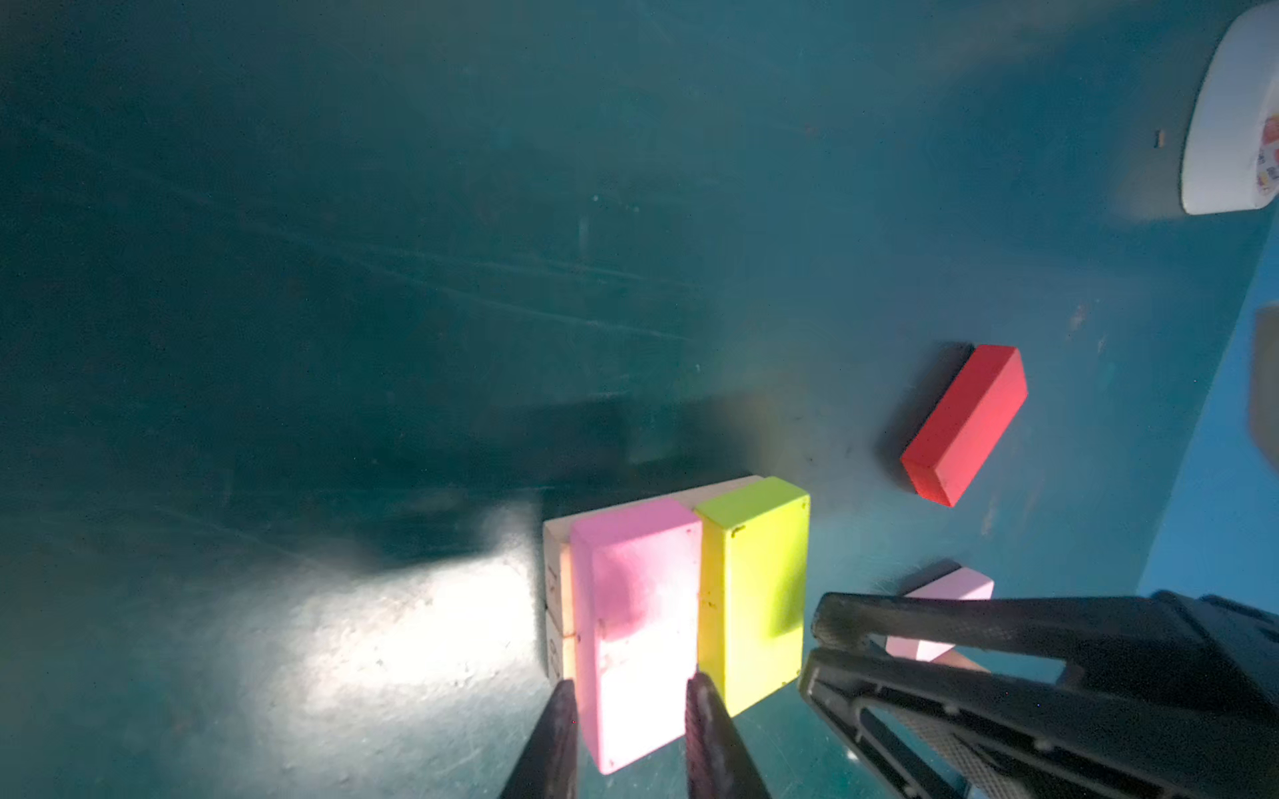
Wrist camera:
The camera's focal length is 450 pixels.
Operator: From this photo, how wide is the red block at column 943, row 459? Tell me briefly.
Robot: Best guess: 2.9 cm.
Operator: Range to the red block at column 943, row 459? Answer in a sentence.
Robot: It's 17.9 cm away.
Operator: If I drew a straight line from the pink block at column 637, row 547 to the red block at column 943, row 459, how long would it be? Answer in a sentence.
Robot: The distance is about 14.6 cm.
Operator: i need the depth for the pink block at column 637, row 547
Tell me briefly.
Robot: 10.2 cm from the camera.
